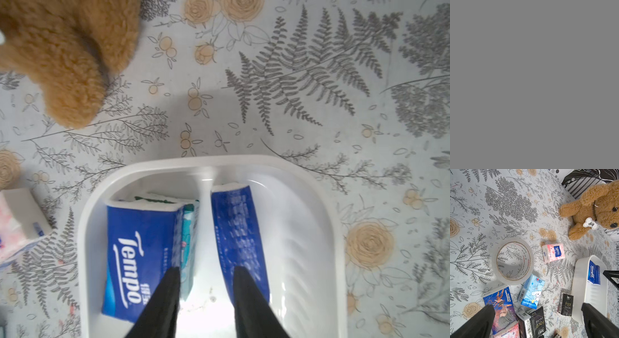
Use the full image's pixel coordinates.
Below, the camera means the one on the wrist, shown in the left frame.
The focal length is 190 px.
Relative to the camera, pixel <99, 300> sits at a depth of 11.7 centimetres.
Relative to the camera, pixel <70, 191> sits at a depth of 17.6 centimetres.
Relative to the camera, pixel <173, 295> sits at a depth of 7.7 centimetres.
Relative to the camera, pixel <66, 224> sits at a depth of 17.7 centimetres.
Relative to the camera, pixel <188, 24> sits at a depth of 17.5 centimetres.
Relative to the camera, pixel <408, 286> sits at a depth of 18.4 centimetres.
